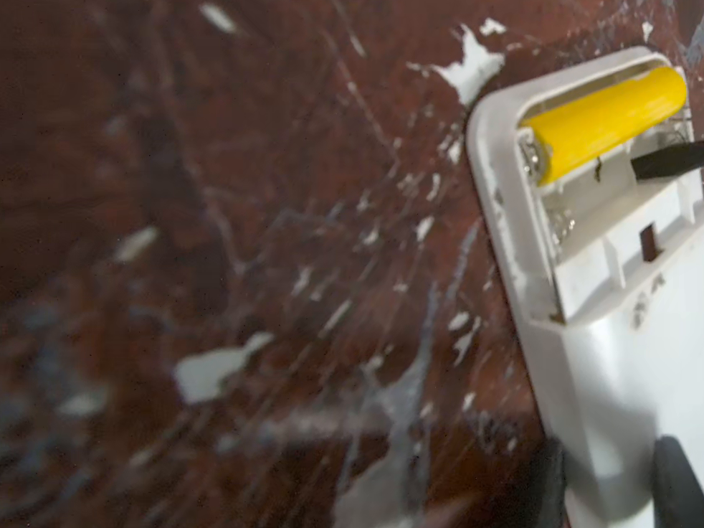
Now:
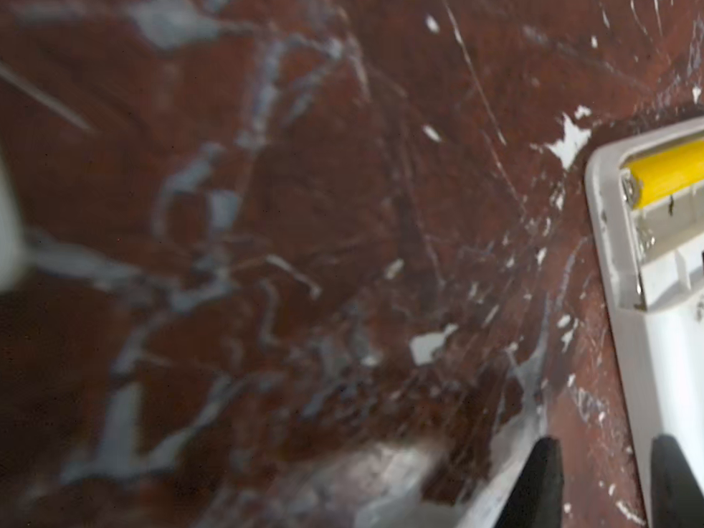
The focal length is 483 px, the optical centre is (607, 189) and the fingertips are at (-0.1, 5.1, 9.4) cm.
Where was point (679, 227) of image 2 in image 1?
[610, 197]
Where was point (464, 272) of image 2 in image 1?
[286, 252]
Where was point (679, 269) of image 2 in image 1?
[610, 261]
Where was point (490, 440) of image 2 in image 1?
[333, 502]
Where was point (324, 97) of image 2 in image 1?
out of view
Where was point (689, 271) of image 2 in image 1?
[622, 261]
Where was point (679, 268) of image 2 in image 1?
[610, 260]
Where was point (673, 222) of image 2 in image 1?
[601, 191]
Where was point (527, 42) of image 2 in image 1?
out of view
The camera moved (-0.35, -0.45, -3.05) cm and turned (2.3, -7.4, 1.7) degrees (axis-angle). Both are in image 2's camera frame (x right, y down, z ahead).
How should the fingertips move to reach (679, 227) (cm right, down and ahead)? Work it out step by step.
In image 1: (610, 197)
Lens distortion: small, but non-square pixels can throw off triangulation
Estimated depth ≈ 11.6 cm
Right of the camera = (x - centre x) * depth / focal length = (679 - 607) * 11.6 / 483 = 1.7 cm
Down from the camera = (y - centre y) * depth / focal length = (227 - 189) * 11.6 / 483 = 0.9 cm
Offset = (right, down, depth) - fingertips = (1.7, 0.9, 11.6) - (-0.1, 5.1, 9.4) = (1.8, -4.2, 2.2) cm
Would closing now pinch that exact spot? no
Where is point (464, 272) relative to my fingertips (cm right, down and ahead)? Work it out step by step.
In image 1: (286, 252)
Lens distortion: small
With the camera's turn undone = (286, 252) rotated by (-2.3, 7.4, -1.7) degrees = (370, 275)
Disparity in x = 370 - 464 = -94 px
Pixels from centre = 370 - 607 = -237 px
Depth = (focal length * move right - pixels from centre * move ahead) / disparity = (483 * (-0.35) - (-237) * (-3.05)) / (-94) = (-169.05 - 722.85) / (-94) = -891.9 / (-94) = 9.5 cm
Right of the camera = (x - centre x) * depth / focal length = (464 - 607) * 9.5 / 483 = -2.8 cm
Down from the camera = (y - centre y) * depth / focal length = (272 - 189) * 9.5 / 483 = 1.6 cm
Offset = (right, down, depth) - fingertips = (-2.8, 1.6, 9.5) - (-0.1, 5.1, 9.4) = (-2.7, -3.5, 0.1) cm
Would closing now pinch that exact spot? no
